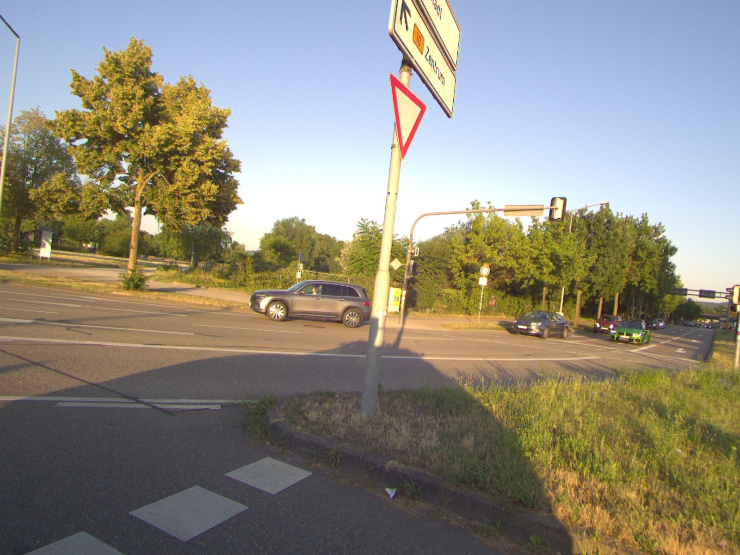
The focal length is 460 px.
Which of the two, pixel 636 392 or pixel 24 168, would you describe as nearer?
pixel 636 392

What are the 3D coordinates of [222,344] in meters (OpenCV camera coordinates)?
(-3.13, 1.38, 9.93)

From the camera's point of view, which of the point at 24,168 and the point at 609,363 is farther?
the point at 24,168

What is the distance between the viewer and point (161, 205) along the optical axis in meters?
19.9

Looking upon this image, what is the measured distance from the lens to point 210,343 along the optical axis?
9.83 metres

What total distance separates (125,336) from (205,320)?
4.86m

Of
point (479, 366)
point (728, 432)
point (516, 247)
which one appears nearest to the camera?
point (728, 432)

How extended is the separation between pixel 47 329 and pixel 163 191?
11928 mm

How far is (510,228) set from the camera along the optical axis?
1420 inches

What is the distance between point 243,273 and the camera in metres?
35.1

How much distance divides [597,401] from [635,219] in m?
57.1

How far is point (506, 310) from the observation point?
4030 cm

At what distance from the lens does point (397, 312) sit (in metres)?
27.2

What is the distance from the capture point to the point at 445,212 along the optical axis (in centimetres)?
2137

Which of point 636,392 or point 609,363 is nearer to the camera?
point 636,392

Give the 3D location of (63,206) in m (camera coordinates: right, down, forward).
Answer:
(-12.73, -2.85, 19.91)

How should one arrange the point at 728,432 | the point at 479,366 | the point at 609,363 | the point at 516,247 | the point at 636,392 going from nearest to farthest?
the point at 728,432 < the point at 636,392 < the point at 479,366 < the point at 609,363 < the point at 516,247

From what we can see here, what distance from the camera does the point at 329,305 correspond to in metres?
17.3

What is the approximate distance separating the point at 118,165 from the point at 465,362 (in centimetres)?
1938

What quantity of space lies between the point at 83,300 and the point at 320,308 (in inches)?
310

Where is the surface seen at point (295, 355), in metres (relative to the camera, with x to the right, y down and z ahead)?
(-1.51, 1.55, 9.42)

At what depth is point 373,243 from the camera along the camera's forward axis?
32663 mm

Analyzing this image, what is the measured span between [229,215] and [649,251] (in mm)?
47871
